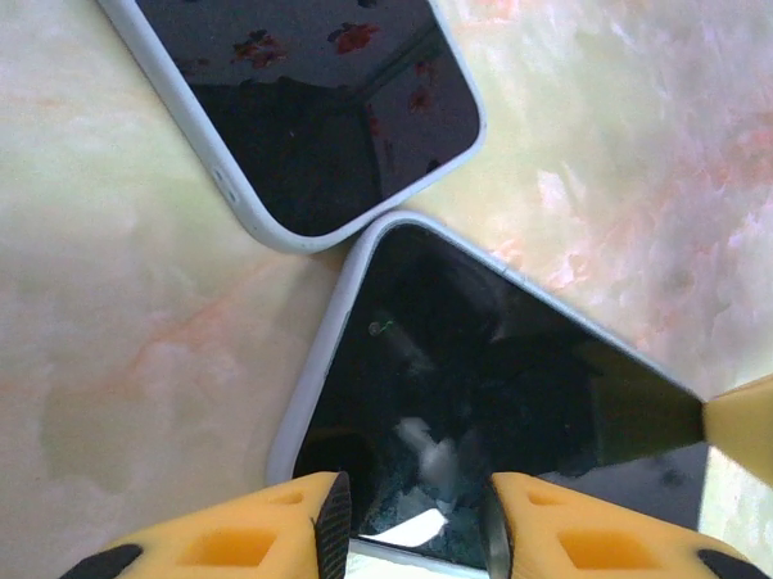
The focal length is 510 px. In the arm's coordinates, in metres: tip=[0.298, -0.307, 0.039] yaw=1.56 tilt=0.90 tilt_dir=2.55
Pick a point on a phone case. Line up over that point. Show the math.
Phone case: pixel (184, 105)
Going straight down, the gripper lands at: (381, 459)
Offset right in the picture ~ -0.045 m
Offset up in the picture ~ 0.067 m
Picture right, in the arm's axes = (cos(yaw), sin(yaw)) = (cos(1.56), sin(1.56)) = (0.011, 1.000)
Picture up, in the arm's axes = (-sin(yaw), cos(yaw)) = (-1.000, 0.011)
Move = offset right * picture right + offset up * picture up = -0.045 * (0.011, 1.000) + 0.067 * (-1.000, 0.011) = (-0.067, -0.044) m
Target = tip + move = (0.298, -0.307) + (-0.067, -0.044) = (0.231, -0.351) m
Length of the move = sqrt((-0.067)**2 + (-0.044)**2) = 0.080 m
Lined up before the move (within 0.02 m)? 0.080 >= 0.02, so no
